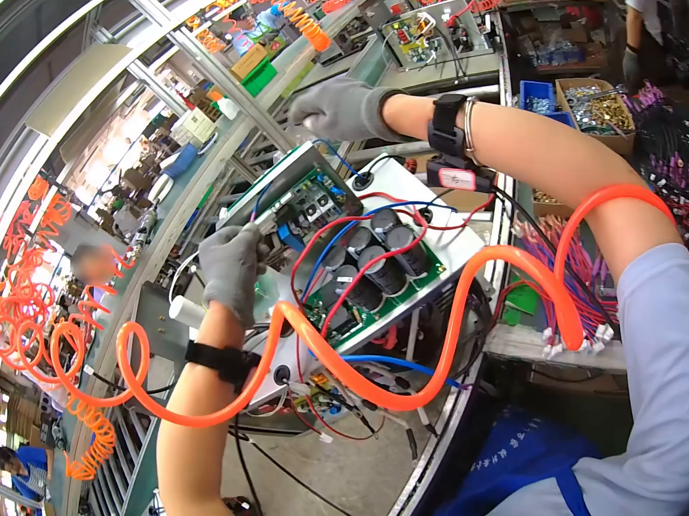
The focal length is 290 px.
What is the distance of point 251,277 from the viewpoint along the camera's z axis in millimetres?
302

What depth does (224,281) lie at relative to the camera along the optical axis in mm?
276

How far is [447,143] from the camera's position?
0.223m

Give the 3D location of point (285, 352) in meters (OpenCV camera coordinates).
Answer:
(-0.080, 0.133, 0.388)

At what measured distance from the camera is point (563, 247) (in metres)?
0.177

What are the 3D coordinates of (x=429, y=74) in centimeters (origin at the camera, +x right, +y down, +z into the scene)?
(38.8, -80.0, 106.7)

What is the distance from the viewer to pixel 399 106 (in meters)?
0.238

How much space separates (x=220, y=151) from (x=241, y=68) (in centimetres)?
29.8

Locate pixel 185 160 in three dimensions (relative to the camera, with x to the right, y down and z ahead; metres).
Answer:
(-0.501, -0.308, 0.788)

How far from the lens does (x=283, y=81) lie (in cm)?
85.9

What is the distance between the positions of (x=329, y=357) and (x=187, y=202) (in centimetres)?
70.8

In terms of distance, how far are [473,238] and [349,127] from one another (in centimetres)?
19.5

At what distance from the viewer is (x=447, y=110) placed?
0.208 meters

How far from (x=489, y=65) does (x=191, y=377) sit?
134.3cm

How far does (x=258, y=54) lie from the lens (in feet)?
2.531

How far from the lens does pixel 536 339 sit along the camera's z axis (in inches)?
16.41
